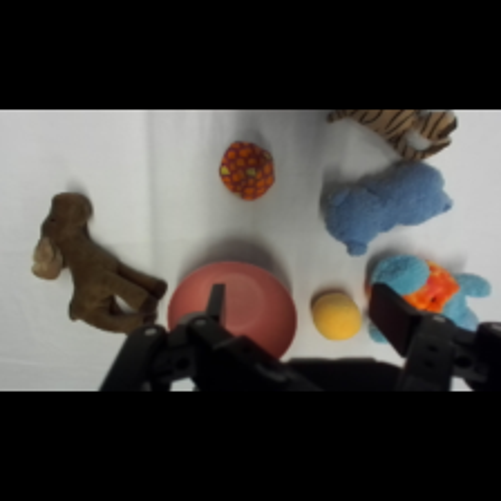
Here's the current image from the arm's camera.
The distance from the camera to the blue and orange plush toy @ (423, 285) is 34.6 cm.
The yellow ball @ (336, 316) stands 5.6 cm high.
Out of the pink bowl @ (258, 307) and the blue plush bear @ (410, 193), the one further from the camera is the pink bowl.
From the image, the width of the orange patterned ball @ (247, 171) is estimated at 6.8 cm.
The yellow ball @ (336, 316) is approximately 6.3 cm in width.
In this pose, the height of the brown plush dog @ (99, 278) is 5.7 cm.
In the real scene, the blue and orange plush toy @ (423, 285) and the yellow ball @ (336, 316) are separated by 11.6 cm, point to point.
